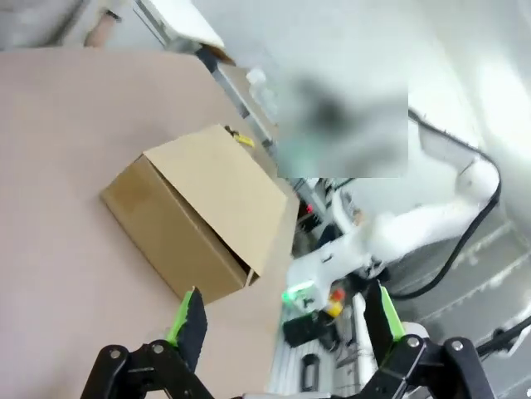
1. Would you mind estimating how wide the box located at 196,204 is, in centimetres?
18.2 cm.
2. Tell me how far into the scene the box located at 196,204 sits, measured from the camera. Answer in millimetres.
313 mm.
